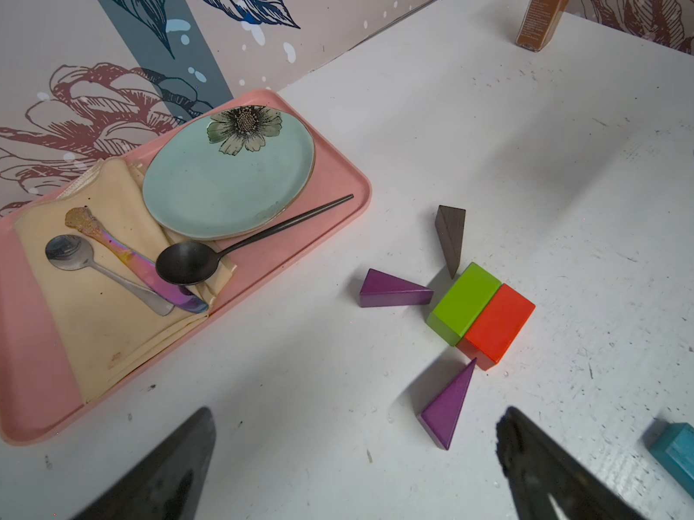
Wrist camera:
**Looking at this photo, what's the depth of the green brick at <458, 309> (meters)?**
0.24 meters

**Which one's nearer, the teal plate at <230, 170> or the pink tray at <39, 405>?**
The pink tray

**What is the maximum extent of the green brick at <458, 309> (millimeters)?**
65 millimeters

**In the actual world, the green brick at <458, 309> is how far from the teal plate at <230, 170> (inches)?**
12 inches

